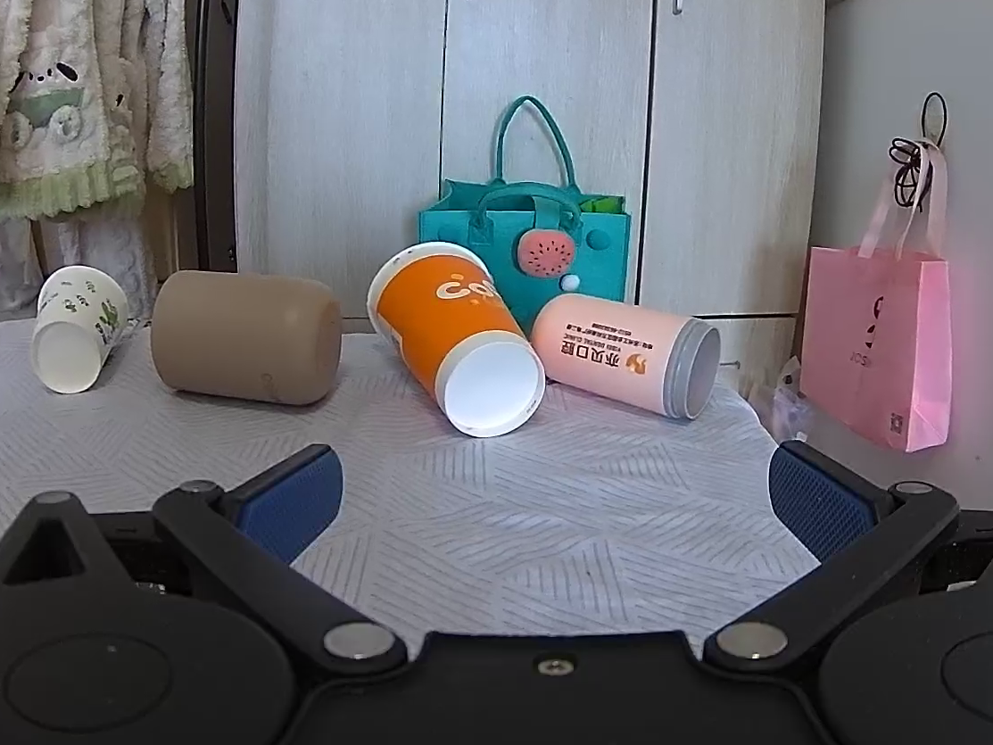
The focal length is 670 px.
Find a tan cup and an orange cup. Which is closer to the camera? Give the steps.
Tan cup: at (230, 335), depth ≈ 34.7 cm
Orange cup: at (434, 299), depth ≈ 39.4 cm
Compare the depths: 34.7 < 39.4
Closer: tan cup
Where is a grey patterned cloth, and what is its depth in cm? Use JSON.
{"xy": [607, 517], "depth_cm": 29.6}
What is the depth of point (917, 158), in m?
0.84
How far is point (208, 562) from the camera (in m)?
0.07
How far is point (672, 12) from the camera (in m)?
1.07
